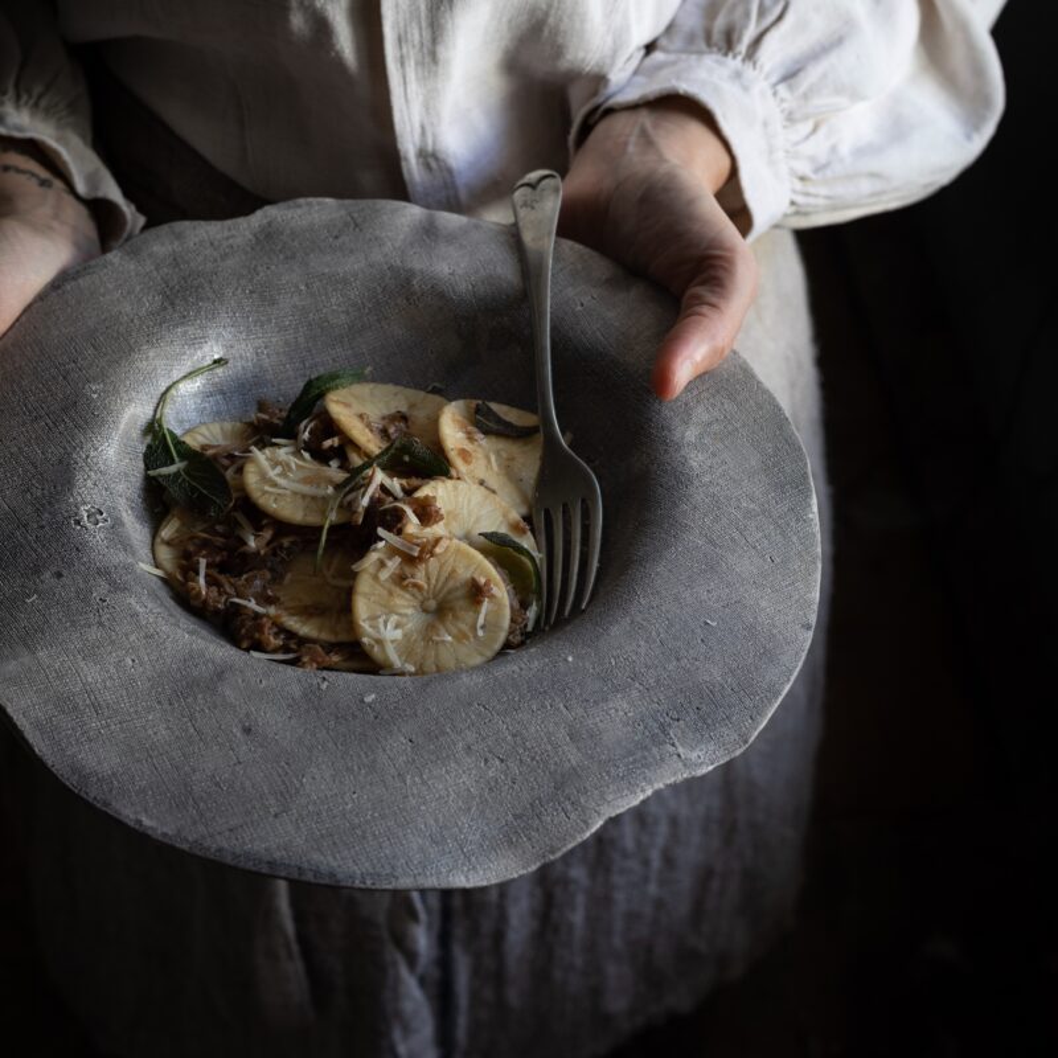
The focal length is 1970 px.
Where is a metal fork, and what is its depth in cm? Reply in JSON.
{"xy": [554, 459], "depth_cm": 77.1}
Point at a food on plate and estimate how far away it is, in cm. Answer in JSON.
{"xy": [352, 528], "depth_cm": 75.7}
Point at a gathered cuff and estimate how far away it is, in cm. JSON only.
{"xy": [732, 117], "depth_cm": 87.9}
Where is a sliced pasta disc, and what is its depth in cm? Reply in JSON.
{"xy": [431, 611], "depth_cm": 72.0}
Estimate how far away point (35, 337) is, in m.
0.765
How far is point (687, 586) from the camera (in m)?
0.699
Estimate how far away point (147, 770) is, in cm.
64.3
